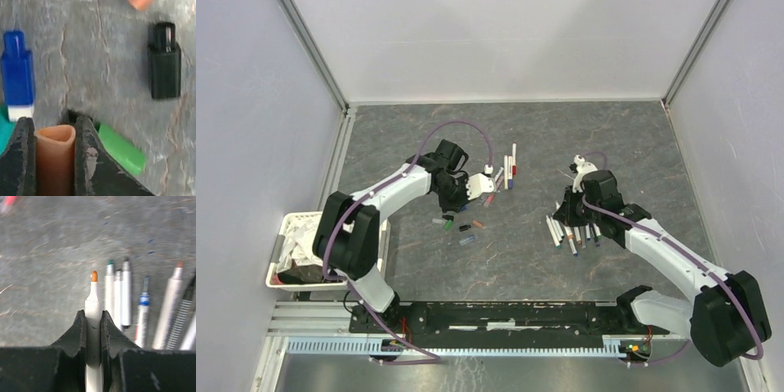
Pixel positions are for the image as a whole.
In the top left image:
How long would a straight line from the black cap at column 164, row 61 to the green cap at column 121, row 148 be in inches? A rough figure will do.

2 inches

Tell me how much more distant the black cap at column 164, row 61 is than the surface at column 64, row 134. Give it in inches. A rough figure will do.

2 inches

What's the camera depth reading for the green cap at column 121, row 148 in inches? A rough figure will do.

8 inches

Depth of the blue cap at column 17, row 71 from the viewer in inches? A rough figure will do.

7 inches

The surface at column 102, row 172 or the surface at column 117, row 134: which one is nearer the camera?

The surface at column 102, row 172

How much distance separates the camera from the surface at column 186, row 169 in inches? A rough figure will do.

8 inches

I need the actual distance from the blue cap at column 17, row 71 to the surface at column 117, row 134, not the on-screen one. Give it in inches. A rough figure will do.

2 inches

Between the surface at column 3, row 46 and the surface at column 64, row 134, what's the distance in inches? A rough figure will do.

3 inches

